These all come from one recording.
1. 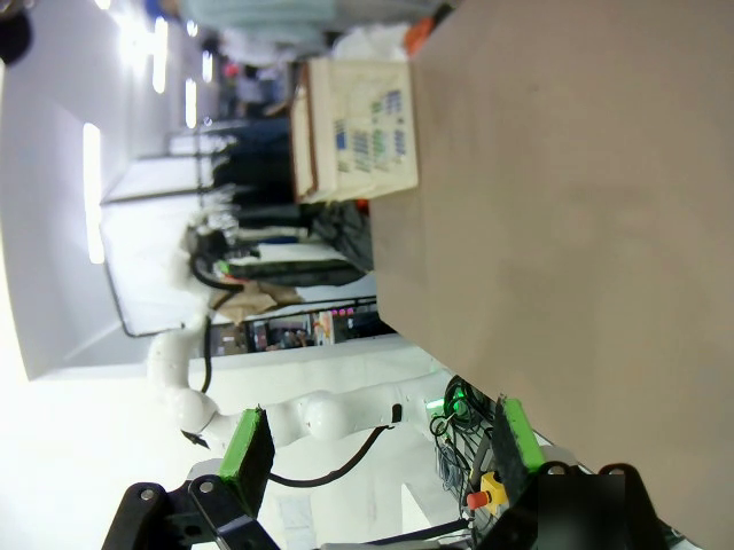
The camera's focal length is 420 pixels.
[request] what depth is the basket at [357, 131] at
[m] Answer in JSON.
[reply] {"result_m": 0.73}
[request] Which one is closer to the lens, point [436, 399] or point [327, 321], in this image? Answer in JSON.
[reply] {"result": "point [436, 399]"}
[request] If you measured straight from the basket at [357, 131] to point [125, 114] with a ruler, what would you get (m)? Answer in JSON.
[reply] {"result_m": 3.36}
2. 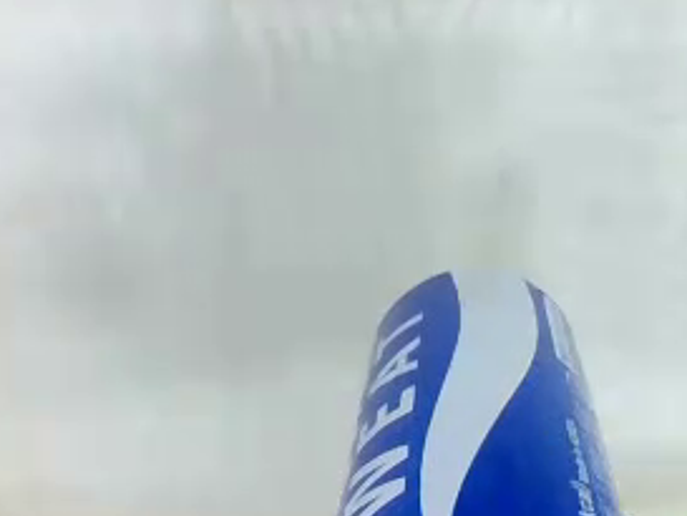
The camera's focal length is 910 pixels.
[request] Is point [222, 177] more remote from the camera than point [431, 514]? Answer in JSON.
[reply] {"result": true}
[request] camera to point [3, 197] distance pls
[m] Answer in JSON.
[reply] {"result_m": 0.32}
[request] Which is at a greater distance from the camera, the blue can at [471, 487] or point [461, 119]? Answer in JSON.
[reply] {"result": "point [461, 119]"}
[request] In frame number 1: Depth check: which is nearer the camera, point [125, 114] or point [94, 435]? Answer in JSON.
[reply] {"result": "point [94, 435]"}
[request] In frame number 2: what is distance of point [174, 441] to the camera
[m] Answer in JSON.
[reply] {"result_m": 0.33}
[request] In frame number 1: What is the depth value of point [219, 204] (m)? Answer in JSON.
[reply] {"result_m": 1.84}
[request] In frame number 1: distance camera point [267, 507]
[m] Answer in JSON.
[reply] {"result_m": 1.88}
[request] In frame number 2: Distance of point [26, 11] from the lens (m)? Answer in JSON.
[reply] {"result_m": 0.31}
